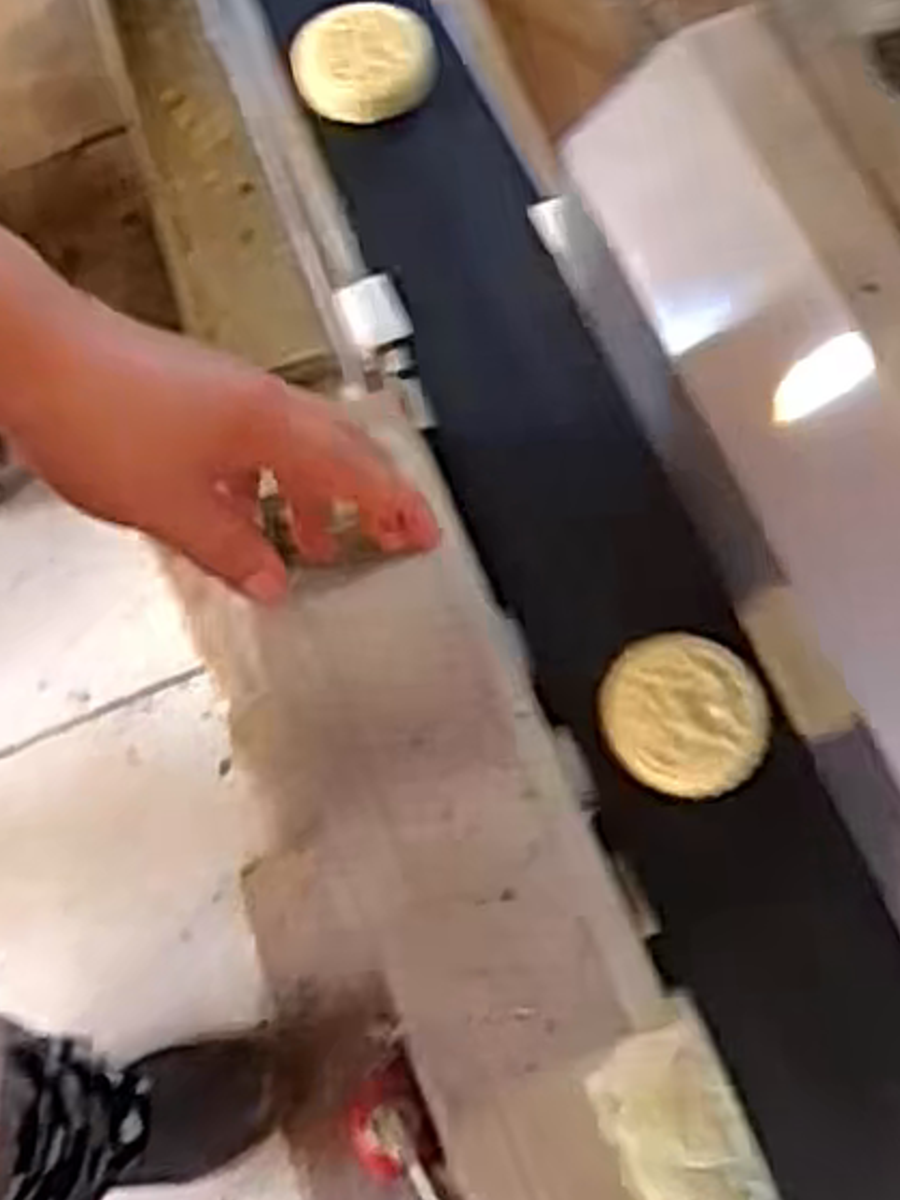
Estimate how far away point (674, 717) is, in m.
0.67
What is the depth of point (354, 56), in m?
0.82
